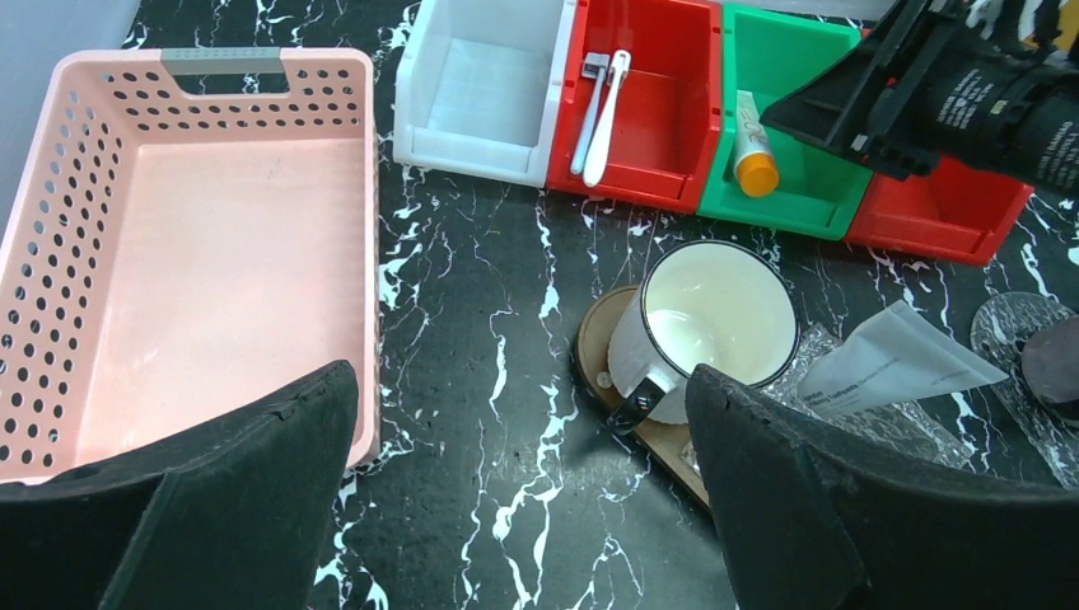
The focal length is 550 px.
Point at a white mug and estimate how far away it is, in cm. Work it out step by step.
Location: (709, 311)
Opposite edges: (610, 369), (783, 286)
Size in pixels = √((783 − 610)² + (369 − 286)²) = 192 px
True size ≈ 11.3 cm
Depth = focal length × true size / size in pixels = 550 × 11.3 / 192 = 32.4 cm
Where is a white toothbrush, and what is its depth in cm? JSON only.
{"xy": [620, 64], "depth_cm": 49.1}
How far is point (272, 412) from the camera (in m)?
0.103
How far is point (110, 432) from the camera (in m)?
0.353
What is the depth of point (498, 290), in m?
0.421
